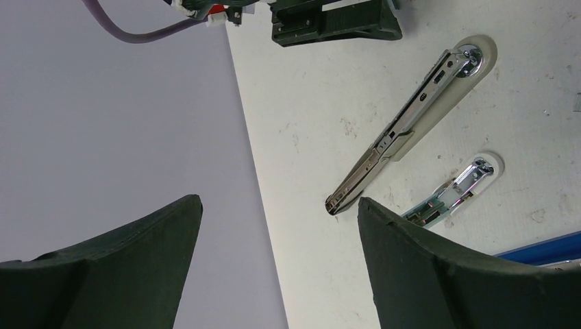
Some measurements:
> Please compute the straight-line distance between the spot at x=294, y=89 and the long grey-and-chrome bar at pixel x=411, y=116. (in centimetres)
They're about 25.6 cm apart.
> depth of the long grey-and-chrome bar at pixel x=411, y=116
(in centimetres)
Estimated at 29.6 cm.
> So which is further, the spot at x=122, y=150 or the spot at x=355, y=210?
The spot at x=122, y=150, I'd say.
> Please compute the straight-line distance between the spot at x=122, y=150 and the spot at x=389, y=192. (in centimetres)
50.4 cm or so.
